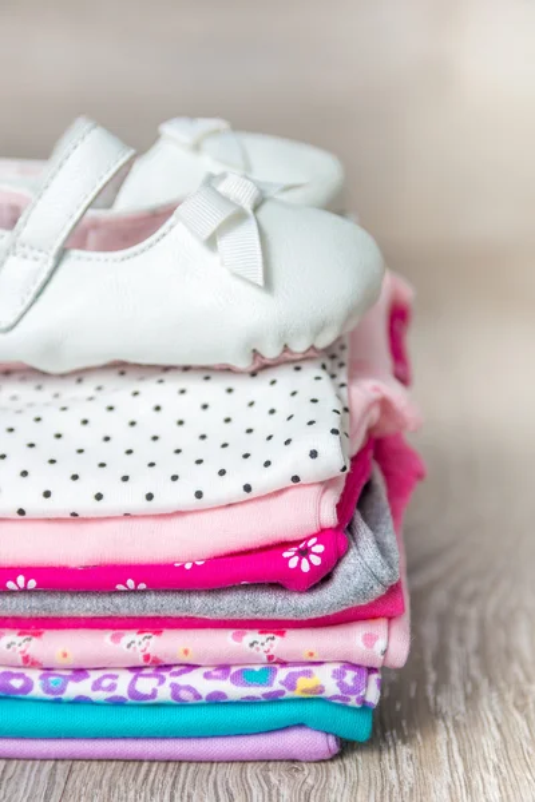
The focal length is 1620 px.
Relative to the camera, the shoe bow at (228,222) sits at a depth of 30.8 cm.
